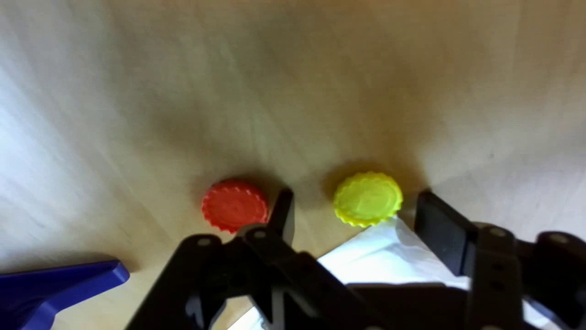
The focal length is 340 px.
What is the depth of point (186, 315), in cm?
8.3
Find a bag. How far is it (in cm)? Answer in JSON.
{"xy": [389, 257], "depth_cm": 17.3}
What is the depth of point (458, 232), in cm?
13.2
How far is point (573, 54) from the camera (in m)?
0.118
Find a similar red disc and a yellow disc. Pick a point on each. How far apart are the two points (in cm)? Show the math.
Similar red disc: pixel (235, 206), depth ≈ 16.0 cm
Yellow disc: pixel (368, 199), depth ≈ 15.5 cm
Difference across the image ≈ 6.3 cm
Depth difference = 16.0 - 15.5 = 0.5 cm
Straight-line distance = √(difference across the image² + depth difference²) = √(6.3² + 0.5²) = 6.3 cm
